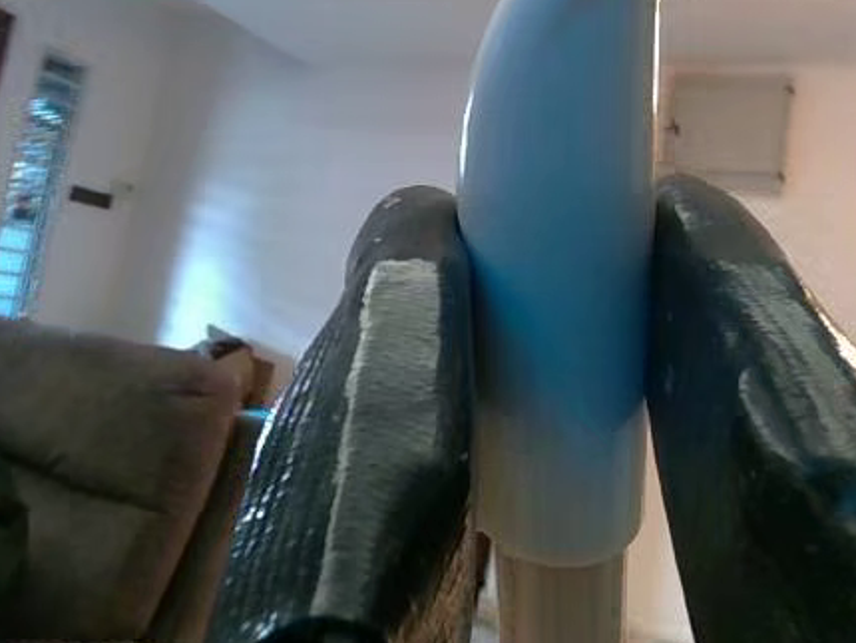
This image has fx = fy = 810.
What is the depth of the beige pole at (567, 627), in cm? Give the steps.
True size ≈ 1.6 cm
Endpoints: (500, 627), (624, 627)
Size in pixels = 624 - 500 = 124 px
Depth = focal length · true size / size in pixels = 810 · 1.6 / 124 = 10.5 cm
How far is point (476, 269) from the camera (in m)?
0.084
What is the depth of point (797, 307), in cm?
6.5
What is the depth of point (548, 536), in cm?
9.6
